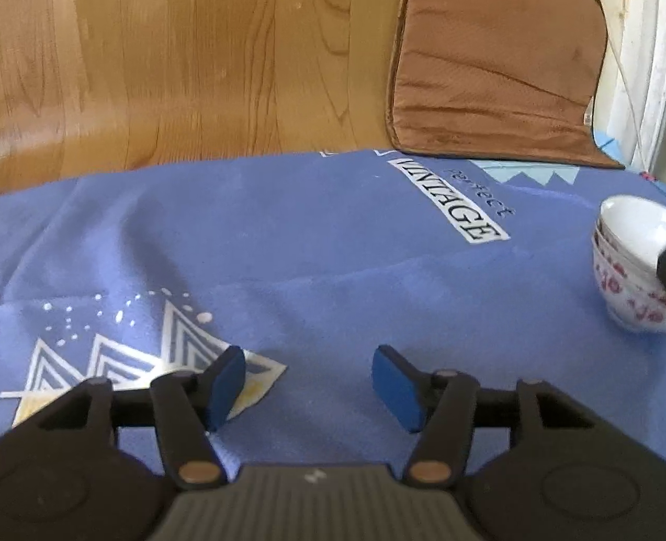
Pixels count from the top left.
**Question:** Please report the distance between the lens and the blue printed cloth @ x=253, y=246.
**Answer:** 23.9 cm.

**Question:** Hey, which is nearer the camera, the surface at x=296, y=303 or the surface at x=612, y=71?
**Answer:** The surface at x=296, y=303.

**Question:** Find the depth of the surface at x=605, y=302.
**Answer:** 19.8 cm.

